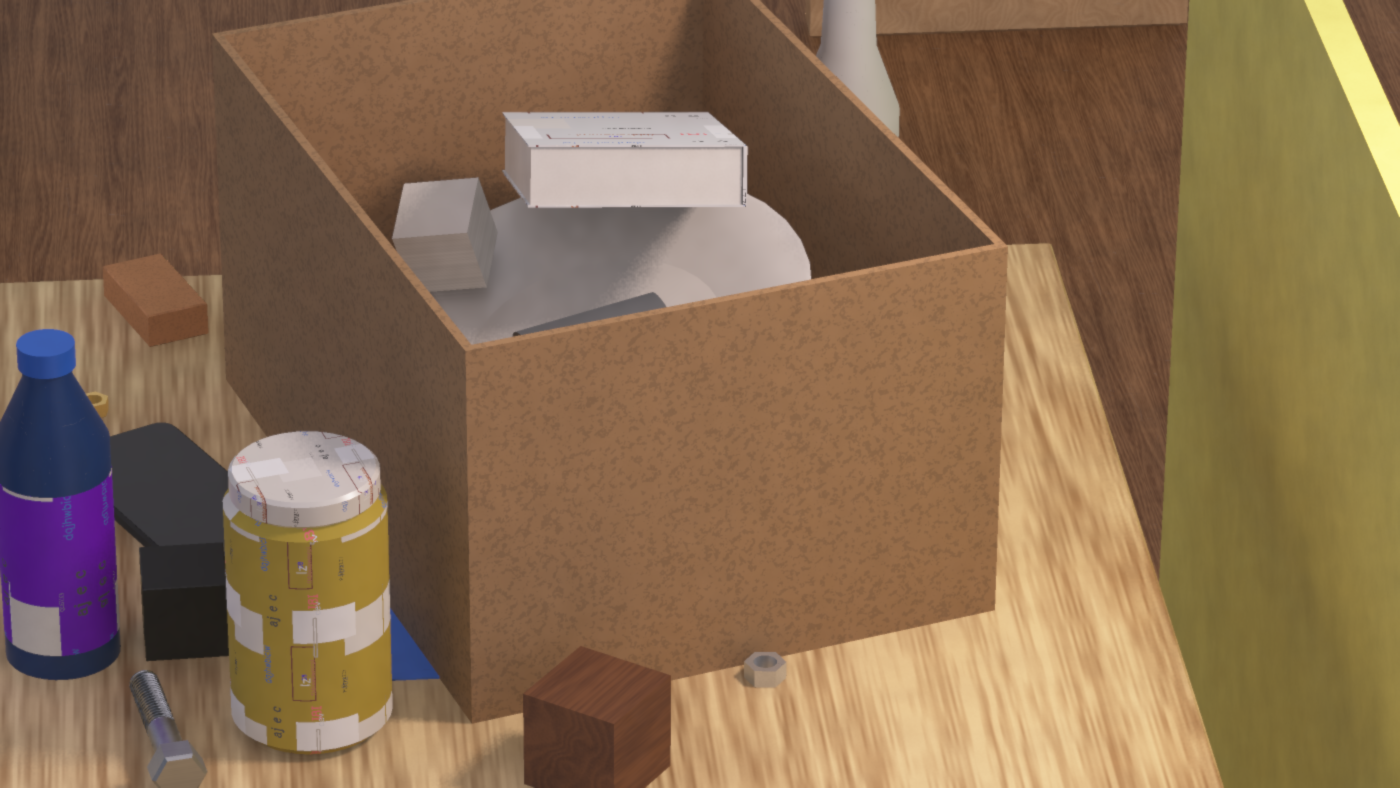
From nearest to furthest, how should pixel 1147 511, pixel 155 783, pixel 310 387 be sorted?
pixel 155 783 < pixel 310 387 < pixel 1147 511

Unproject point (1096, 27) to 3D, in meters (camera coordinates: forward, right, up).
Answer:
(5.494, 0.388, 0.358)

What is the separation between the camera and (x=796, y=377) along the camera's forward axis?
2.90 m

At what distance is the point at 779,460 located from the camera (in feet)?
9.56

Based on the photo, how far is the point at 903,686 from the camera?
9.673ft

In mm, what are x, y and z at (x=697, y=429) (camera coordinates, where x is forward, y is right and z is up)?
(2885, -1, -18)

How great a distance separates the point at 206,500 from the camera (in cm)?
309.9

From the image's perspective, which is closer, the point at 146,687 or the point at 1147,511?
the point at 146,687

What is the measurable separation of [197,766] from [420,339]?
245 mm

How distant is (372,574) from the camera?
112.14 inches

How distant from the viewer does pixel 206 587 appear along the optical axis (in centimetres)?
294.9

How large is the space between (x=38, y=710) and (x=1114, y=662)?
566 mm

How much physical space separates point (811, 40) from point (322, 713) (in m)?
2.67

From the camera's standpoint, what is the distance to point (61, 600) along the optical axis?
2926mm

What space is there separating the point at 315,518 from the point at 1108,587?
0.47 meters

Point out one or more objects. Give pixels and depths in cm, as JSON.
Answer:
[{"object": "bolt", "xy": [165, 737], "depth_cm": 286.4}]

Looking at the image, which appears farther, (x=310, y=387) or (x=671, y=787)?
(x=310, y=387)

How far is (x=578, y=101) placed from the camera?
10.625 ft
